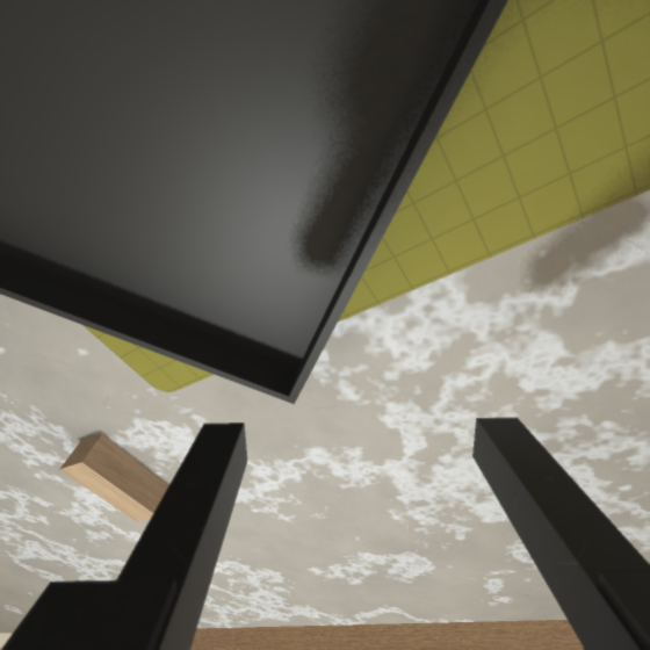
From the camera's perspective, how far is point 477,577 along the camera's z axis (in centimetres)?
34.6

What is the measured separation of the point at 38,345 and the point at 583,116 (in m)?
0.296

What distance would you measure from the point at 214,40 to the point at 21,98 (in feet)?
0.271

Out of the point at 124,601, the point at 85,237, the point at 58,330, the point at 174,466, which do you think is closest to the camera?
the point at 124,601

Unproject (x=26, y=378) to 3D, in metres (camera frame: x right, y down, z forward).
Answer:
(-0.201, 0.036, 0.270)

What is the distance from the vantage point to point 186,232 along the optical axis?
17.9cm

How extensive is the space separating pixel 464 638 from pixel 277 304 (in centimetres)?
277.2

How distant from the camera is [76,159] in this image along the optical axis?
0.166m

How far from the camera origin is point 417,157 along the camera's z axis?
0.411 feet

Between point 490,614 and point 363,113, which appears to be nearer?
point 363,113

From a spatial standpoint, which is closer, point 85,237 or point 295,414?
point 85,237

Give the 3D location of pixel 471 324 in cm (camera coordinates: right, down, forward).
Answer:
(6.9, 0.0, 18.9)

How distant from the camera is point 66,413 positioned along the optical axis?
288mm

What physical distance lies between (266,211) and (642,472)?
0.256 m

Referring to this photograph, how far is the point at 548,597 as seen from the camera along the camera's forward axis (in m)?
0.348

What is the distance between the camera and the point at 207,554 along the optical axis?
0.093 metres

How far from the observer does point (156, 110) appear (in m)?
0.149
